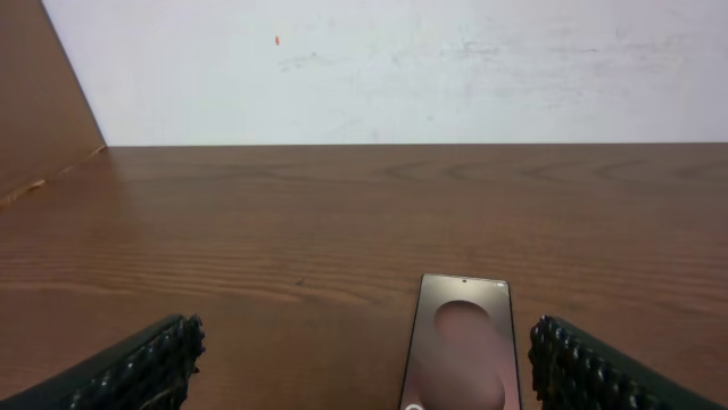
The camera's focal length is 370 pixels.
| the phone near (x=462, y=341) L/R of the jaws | Right |
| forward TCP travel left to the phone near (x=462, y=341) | 130 mm |
